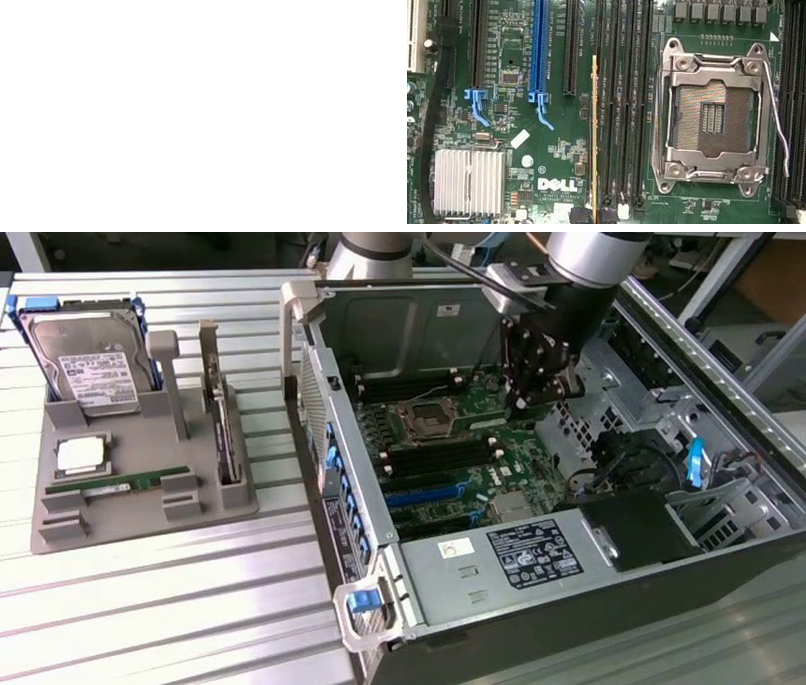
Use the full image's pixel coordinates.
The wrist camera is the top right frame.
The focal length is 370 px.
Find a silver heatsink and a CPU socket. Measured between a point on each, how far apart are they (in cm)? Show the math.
Silver heatsink: at (470, 182), depth ≈ 24.2 cm
CPU socket: at (711, 112), depth ≈ 24.3 cm
Difference in the image plane ≈ 16.5 cm
Depth difference = 24.3 - 24.2 = 0.1 cm
Total distance = √(difference in the image plane² + depth difference²) = √(16.5² + 0.1²) = 16.5 cm
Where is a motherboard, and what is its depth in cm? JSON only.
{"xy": [559, 158], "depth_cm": 24.8}
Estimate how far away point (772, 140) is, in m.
0.245
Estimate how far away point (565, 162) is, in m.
0.248
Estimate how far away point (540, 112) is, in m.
0.232
